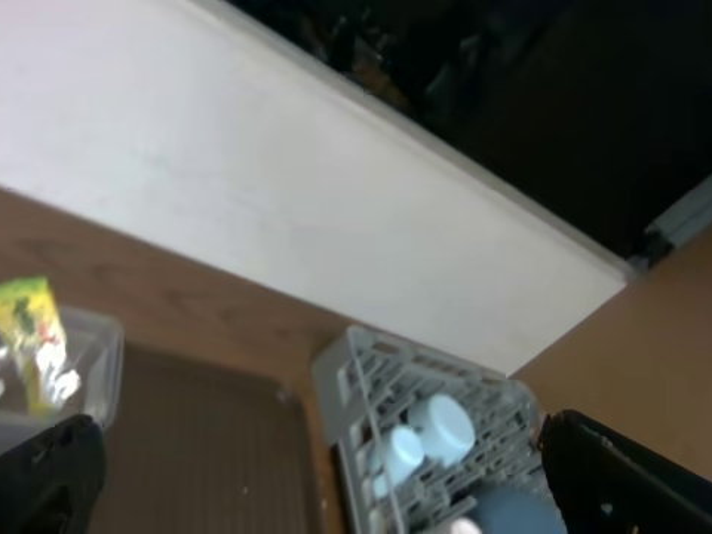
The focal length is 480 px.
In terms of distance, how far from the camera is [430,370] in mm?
892

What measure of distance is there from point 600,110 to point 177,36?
26.34 inches

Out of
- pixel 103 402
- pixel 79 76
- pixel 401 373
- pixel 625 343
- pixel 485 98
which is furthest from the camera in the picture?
pixel 625 343

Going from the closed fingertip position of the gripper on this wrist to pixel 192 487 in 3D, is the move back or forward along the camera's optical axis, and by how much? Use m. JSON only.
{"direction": "forward", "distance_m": 0.438}

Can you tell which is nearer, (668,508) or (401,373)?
(668,508)

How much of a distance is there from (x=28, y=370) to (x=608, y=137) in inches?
36.10

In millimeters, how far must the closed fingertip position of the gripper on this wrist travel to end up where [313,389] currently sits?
696

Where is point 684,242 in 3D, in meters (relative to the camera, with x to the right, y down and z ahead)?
(0.684, -0.051, 1.053)

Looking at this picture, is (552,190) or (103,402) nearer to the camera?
(103,402)

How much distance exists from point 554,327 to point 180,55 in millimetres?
958

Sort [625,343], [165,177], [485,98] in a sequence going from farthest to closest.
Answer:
[625,343] > [485,98] > [165,177]

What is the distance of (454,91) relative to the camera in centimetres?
74.6

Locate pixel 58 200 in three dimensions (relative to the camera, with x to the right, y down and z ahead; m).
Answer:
(-0.445, -0.099, 0.685)

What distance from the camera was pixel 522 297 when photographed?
1050 mm

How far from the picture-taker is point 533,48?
2.397 ft

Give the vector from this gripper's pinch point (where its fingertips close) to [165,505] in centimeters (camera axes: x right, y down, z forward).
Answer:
(-19.7, 22.2, 40.6)

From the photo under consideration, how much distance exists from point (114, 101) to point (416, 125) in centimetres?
44.2

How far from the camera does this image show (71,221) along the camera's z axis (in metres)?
0.692

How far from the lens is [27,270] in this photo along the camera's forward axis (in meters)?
0.589

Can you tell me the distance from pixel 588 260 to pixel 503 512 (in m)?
0.550

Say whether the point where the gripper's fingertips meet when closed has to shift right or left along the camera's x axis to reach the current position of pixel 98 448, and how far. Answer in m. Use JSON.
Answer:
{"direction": "left", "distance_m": 0.044}

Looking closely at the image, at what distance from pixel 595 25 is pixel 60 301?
84.4cm

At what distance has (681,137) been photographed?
895mm

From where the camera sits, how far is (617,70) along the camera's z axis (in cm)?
78.5

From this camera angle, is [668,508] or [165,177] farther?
[165,177]

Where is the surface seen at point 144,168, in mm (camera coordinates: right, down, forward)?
(-311, -145, 685)

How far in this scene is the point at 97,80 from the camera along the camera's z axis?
0.595 meters
